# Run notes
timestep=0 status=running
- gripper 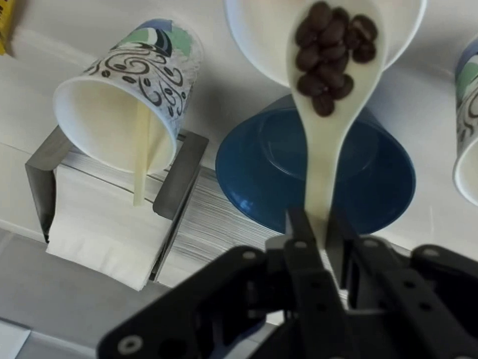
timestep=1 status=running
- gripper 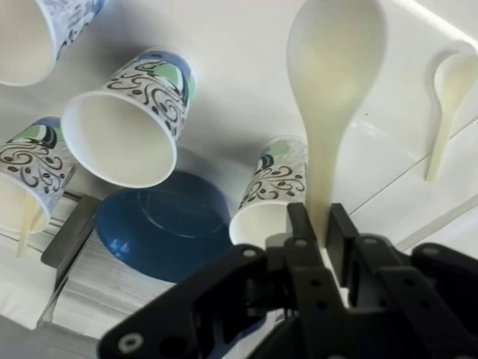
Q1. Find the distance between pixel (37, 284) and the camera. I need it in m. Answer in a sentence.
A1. The camera sees pixel (37, 284) at a depth of 0.489 m.

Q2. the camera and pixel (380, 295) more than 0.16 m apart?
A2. no

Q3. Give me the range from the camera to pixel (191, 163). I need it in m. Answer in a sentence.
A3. The distance between the lens and pixel (191, 163) is 0.437 m.

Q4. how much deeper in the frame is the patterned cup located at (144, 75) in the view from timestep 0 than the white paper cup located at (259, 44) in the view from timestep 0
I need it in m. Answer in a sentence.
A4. Along the optical axis, the patterned cup located at (144, 75) in the view from timestep 0 is offset behind the white paper cup located at (259, 44) in the view from timestep 0 by 0.051 m.

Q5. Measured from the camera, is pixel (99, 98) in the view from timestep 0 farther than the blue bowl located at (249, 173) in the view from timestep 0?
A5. no

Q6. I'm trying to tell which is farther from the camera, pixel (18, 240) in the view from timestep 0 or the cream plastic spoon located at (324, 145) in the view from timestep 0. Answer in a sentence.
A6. Between pixel (18, 240) in the view from timestep 0 and the cream plastic spoon located at (324, 145) in the view from timestep 0, the greater distance from the camera belongs to pixel (18, 240) in the view from timestep 0.

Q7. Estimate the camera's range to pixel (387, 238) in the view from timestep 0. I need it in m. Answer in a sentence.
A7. Pixel (387, 238) in the view from timestep 0 is at a depth of 0.471 m.

